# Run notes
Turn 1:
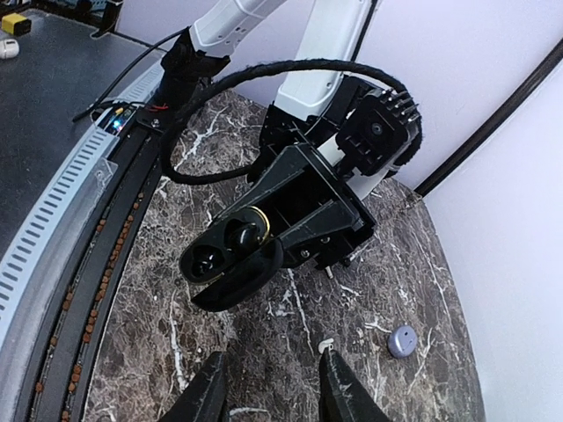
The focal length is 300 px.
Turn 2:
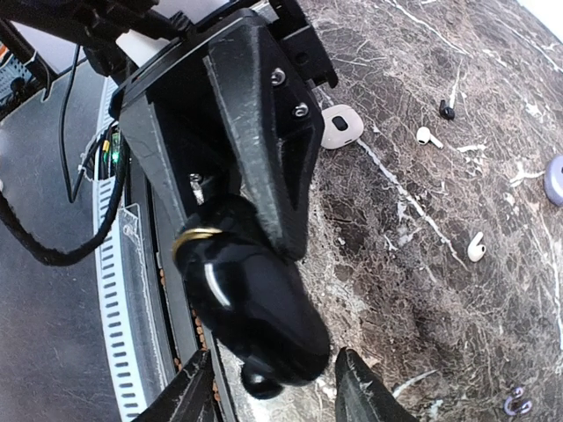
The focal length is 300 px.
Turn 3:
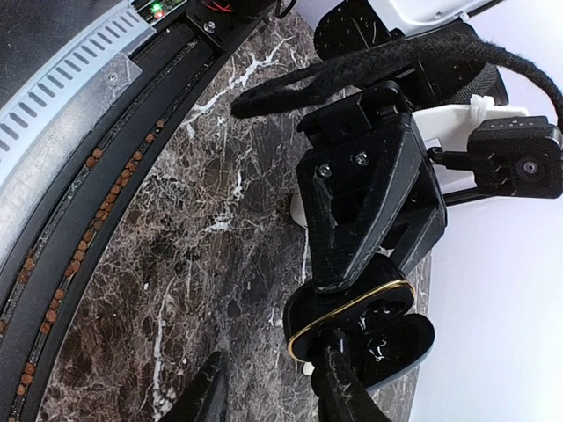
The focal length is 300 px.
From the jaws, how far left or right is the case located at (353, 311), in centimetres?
2.8cm to the right.

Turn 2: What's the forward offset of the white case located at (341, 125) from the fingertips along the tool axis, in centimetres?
Approximately 23.7cm.

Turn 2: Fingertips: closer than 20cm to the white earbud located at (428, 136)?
No.

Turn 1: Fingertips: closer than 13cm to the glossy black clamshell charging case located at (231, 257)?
Yes.

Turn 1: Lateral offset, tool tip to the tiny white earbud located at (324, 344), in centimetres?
6.5cm to the right.

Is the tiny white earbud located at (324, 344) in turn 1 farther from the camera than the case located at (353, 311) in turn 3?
Yes.

